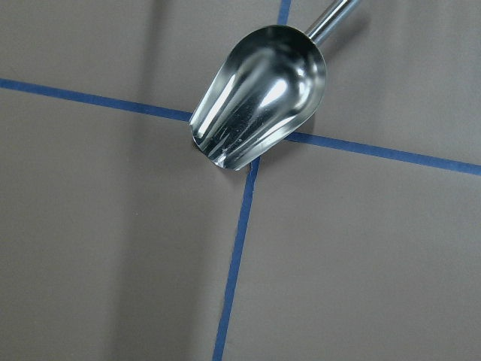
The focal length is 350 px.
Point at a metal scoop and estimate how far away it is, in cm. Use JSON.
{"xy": [267, 86], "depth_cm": 33.9}
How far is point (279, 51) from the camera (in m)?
0.33
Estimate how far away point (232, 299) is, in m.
0.37
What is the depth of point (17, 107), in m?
0.37
